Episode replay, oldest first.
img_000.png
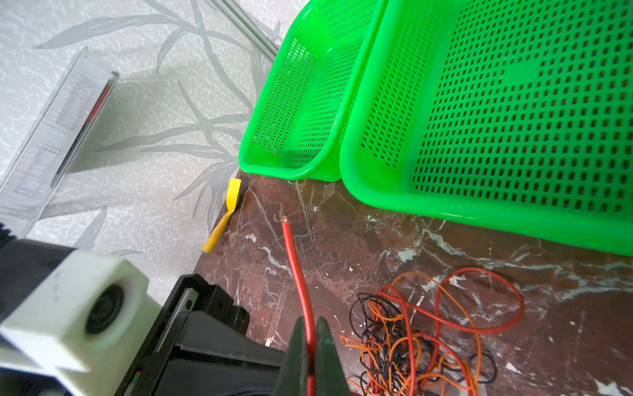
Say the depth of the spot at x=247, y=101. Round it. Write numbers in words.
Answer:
Seventy-one centimetres.
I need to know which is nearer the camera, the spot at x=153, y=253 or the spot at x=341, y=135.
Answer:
The spot at x=341, y=135.
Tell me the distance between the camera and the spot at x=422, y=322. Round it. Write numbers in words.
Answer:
Twenty-three centimetres.
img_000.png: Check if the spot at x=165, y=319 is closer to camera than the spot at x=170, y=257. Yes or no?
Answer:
Yes.
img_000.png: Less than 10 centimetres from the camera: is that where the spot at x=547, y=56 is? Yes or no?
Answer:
No.
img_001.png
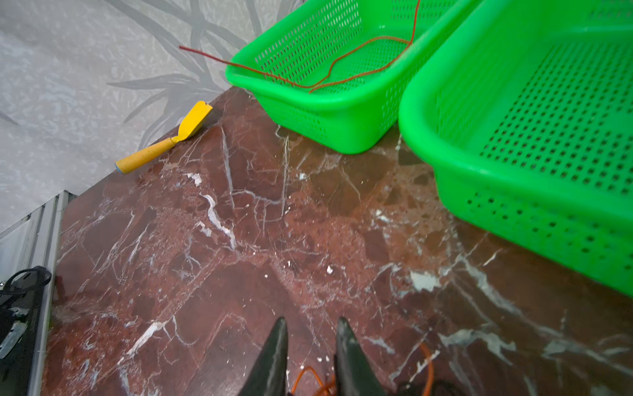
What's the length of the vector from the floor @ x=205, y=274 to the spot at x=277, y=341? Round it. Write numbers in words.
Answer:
Twenty centimetres.
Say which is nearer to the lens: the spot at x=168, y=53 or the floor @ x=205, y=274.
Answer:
The floor @ x=205, y=274.
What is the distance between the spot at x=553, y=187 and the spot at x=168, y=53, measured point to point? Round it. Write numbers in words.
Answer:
Sixty-four centimetres.
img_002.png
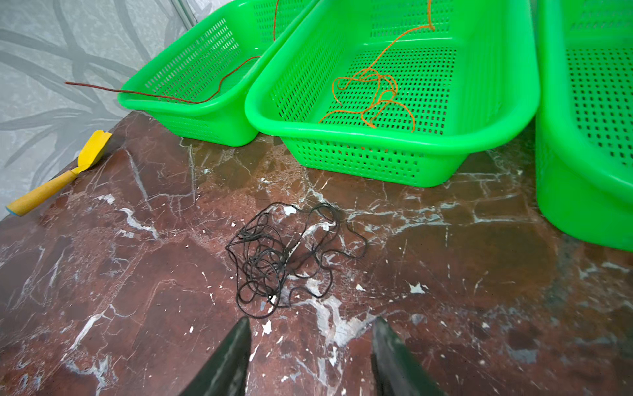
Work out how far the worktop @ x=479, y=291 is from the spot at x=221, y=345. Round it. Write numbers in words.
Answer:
Twenty-one centimetres.
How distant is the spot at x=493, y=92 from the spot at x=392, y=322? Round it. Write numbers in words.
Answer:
Twenty-two centimetres.
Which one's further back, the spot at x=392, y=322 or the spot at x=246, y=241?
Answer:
The spot at x=246, y=241.
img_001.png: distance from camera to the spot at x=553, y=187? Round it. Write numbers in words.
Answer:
Ten centimetres.
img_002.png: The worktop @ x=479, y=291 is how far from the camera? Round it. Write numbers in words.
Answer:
Nineteen centimetres.
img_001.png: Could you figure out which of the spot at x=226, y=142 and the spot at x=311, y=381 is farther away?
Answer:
The spot at x=226, y=142.
